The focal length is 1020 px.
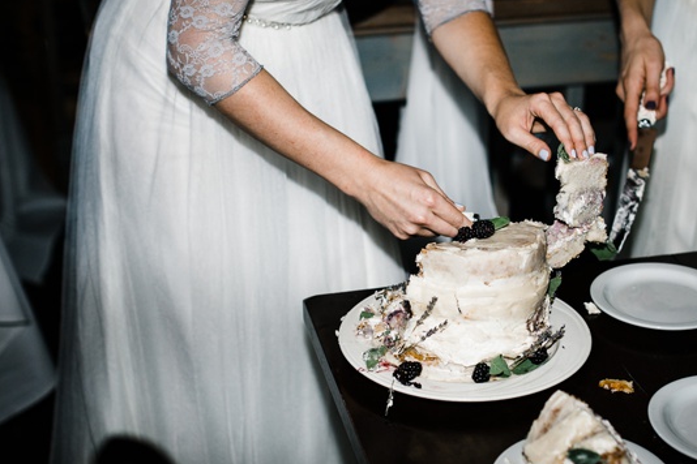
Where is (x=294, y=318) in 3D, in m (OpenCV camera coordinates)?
(-0.11, 0.19, 2.20)

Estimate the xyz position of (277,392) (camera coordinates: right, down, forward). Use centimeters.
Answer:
(-15, 35, 222)

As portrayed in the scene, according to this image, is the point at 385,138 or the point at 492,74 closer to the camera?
the point at 492,74

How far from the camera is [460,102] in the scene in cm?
266

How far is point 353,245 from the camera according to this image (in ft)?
7.29

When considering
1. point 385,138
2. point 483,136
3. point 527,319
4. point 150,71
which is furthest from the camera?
point 385,138

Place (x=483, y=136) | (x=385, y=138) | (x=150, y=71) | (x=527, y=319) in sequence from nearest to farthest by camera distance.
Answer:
(x=527, y=319) → (x=150, y=71) → (x=483, y=136) → (x=385, y=138)

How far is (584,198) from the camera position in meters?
1.74

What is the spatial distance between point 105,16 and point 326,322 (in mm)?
856

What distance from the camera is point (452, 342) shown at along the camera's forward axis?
154cm

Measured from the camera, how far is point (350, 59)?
220cm

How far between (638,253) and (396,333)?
1.28m

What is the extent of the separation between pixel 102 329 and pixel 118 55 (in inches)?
22.5

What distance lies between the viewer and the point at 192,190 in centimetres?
211

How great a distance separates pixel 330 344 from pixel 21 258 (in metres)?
2.95

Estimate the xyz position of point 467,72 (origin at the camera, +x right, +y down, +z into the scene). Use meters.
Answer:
(0.26, -0.34, 2.17)

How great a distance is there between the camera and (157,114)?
210cm

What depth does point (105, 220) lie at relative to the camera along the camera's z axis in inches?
84.9

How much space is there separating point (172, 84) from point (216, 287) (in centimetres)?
42

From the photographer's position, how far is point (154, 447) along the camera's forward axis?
1123 millimetres

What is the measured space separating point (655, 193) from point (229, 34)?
130 cm

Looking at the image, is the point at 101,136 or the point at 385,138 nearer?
the point at 101,136
